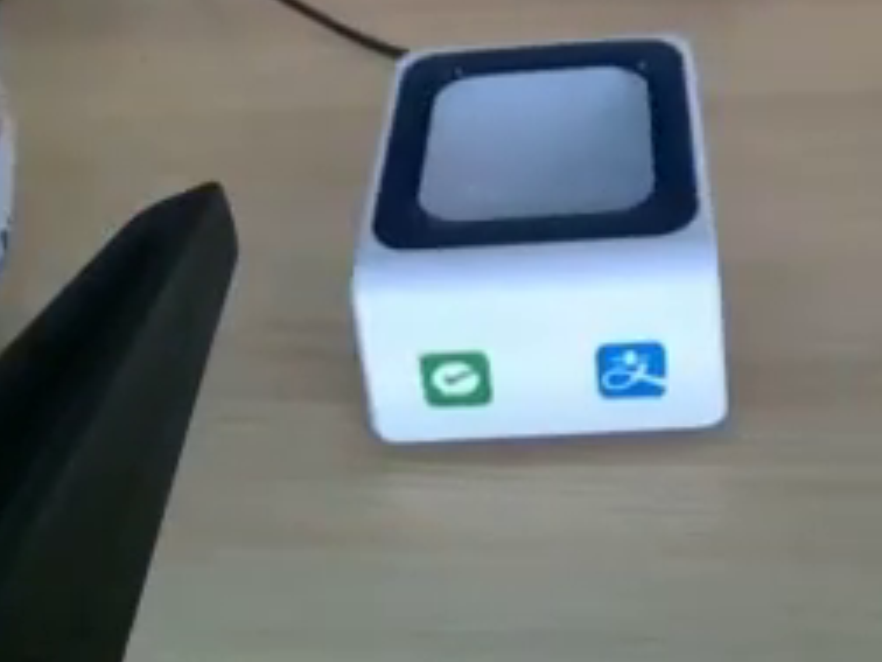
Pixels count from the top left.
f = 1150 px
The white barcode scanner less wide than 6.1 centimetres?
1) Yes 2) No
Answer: 2
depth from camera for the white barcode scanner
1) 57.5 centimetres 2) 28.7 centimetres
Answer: 2
